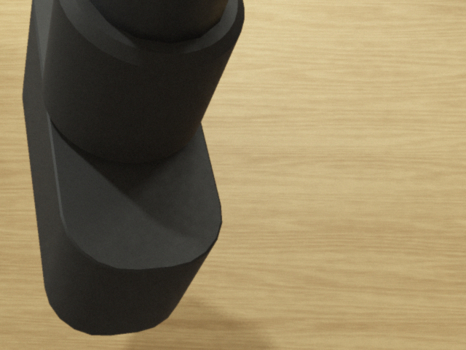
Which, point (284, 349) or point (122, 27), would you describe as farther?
point (284, 349)

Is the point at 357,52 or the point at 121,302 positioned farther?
the point at 357,52

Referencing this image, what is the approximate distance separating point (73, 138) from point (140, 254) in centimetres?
4.2

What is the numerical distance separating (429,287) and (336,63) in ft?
0.499

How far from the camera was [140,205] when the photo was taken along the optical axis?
242 millimetres

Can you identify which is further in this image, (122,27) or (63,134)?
(63,134)

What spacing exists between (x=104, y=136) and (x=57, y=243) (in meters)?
0.038

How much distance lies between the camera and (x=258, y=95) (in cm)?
49.8

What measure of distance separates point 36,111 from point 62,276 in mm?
61

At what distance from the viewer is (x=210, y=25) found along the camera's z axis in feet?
0.695

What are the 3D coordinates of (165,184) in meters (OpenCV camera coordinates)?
(-0.021, 0.003, 0.249)

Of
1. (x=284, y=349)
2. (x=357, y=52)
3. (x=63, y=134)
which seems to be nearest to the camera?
(x=63, y=134)

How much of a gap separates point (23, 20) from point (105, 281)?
0.335 meters

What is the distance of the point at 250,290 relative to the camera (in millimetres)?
464

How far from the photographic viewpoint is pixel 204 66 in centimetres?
21.2

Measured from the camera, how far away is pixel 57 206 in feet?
0.784

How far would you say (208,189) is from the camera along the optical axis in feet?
0.828

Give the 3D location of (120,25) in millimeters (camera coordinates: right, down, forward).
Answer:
(-29, -39, 205)

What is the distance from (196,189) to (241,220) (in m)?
0.227

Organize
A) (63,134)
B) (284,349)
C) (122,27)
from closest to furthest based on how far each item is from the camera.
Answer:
(122,27), (63,134), (284,349)

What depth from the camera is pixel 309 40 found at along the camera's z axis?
19.94 inches

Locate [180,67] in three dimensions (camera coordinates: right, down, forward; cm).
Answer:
(-1.4, -2.9, 20.8)

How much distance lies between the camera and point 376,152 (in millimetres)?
482
